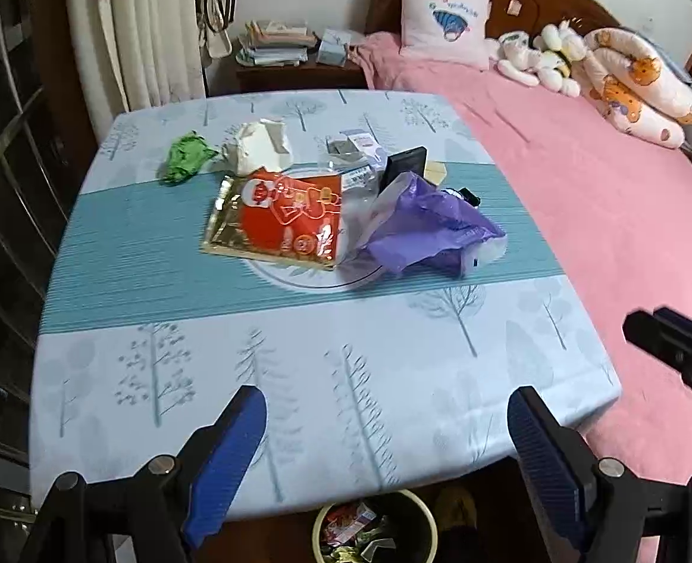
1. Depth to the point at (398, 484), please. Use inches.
10.6 inches
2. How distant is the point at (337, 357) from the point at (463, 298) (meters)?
0.154 meters
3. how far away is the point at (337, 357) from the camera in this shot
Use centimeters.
33.3 centimeters
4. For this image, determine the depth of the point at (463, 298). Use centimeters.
38.5 centimeters
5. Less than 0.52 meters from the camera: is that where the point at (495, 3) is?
Nope
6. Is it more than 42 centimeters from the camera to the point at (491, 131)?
Yep
